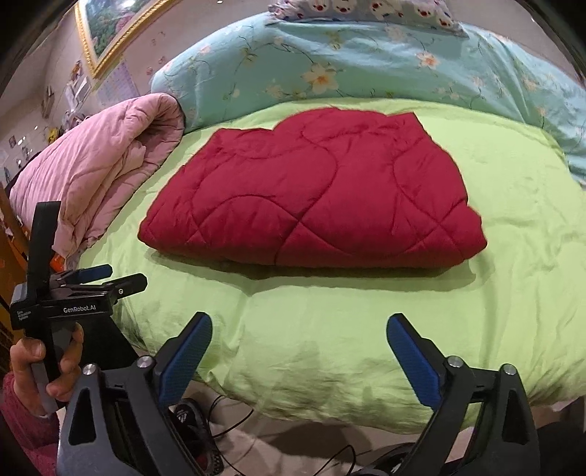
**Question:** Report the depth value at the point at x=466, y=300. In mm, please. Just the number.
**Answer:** 176

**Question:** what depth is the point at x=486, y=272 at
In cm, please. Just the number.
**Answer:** 17.9

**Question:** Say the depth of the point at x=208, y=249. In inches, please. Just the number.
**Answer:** 10.2

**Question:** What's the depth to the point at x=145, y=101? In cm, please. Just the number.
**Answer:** 52.9

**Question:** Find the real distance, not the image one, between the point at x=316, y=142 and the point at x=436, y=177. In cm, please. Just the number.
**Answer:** 17.1

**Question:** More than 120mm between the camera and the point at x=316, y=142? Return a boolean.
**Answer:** True

